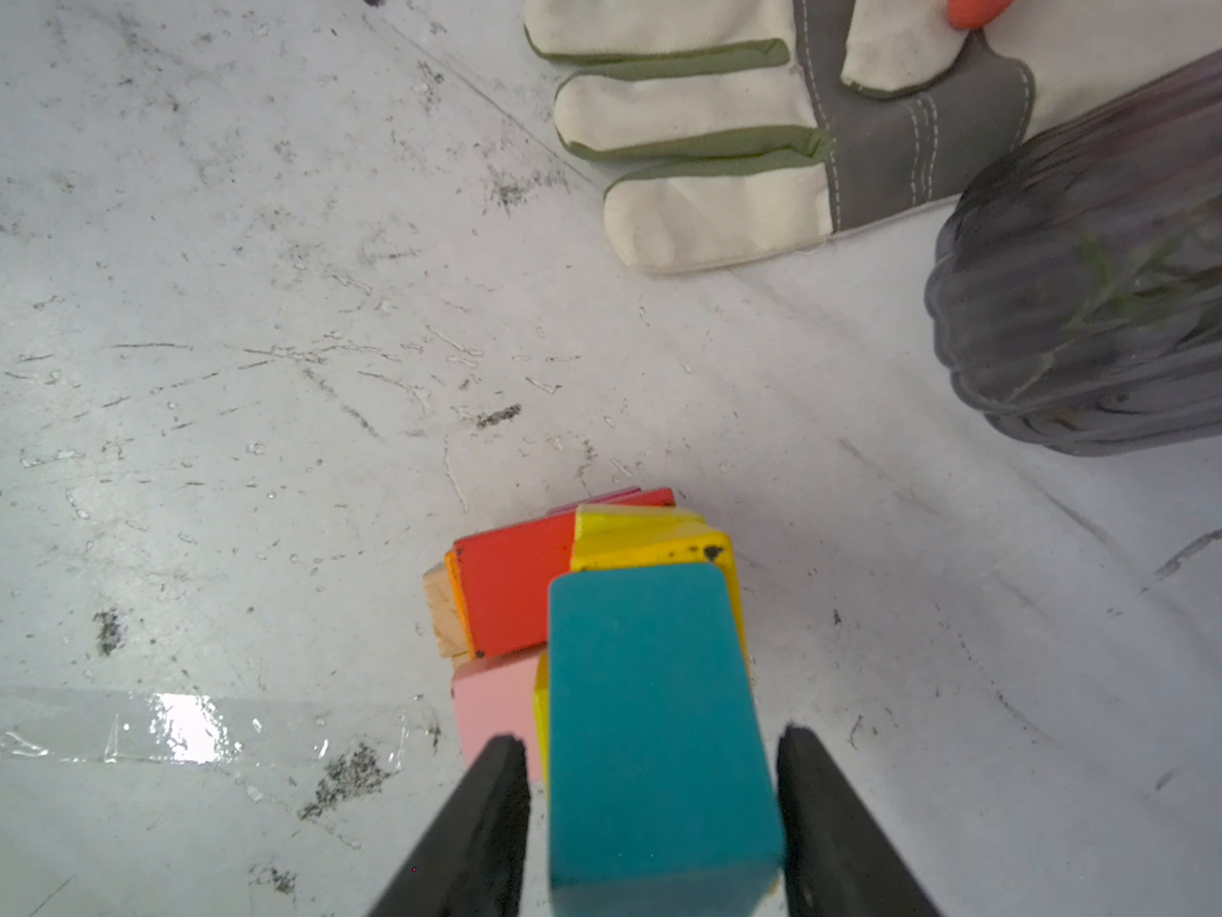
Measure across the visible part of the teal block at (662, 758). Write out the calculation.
Physical span ≈ 2.9 cm
Endpoints: (550, 769), (763, 750)
Span in pixels = √((763 − 550)² + (769 − 750)²) = 214 px
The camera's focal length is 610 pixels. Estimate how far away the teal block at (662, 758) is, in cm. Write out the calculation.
Distance from the camera = focal length × physical span ÷ span in pixels = 610 × 2.9 ÷ 214 = 8.3 cm
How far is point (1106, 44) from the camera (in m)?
0.21
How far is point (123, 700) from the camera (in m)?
0.18
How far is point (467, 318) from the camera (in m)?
0.20
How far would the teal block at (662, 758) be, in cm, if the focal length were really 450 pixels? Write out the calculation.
Distance from the camera = focal length × physical span ÷ span in pixels = 450 × 2.9 ÷ 214 = 6.1 cm
